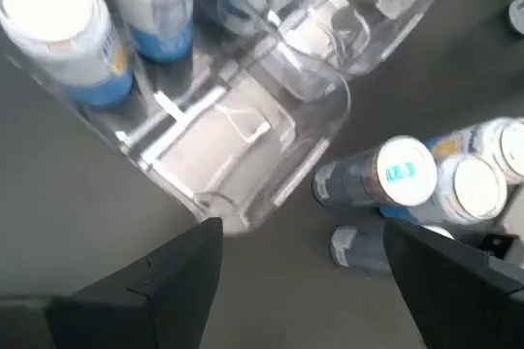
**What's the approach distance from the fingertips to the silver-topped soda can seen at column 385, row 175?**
Close to 12.6 centimetres.

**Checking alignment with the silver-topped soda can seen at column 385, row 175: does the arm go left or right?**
For the silver-topped soda can seen at column 385, row 175, it's right.

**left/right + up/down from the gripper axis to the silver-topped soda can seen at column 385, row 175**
The alignment correction needed for the silver-topped soda can seen at column 385, row 175 in the gripper's own frame is 7.4 centimetres to the right and 2.4 centimetres down.

